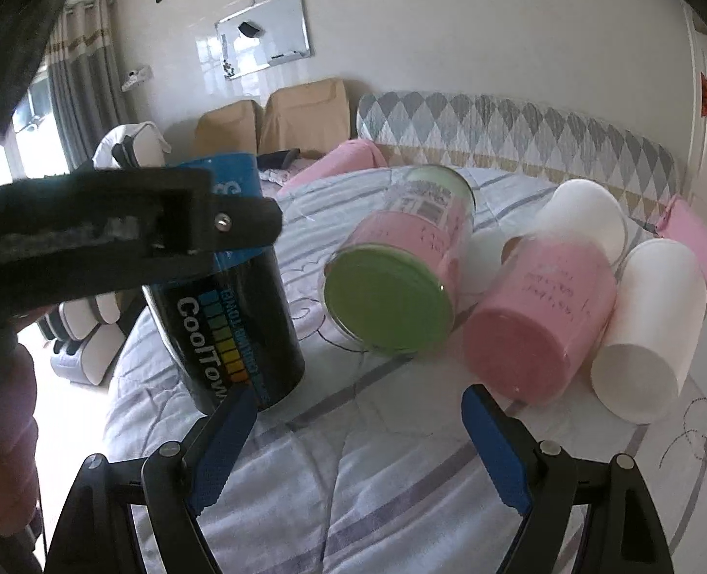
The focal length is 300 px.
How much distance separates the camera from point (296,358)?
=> About 5.5 inches
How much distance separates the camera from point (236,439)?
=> About 3.4 inches
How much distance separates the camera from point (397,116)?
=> About 44.3 inches
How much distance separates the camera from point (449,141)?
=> About 42.8 inches
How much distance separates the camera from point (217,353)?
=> About 4.3 inches
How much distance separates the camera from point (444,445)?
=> About 4.3 inches
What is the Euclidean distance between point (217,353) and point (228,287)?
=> About 1.1 inches
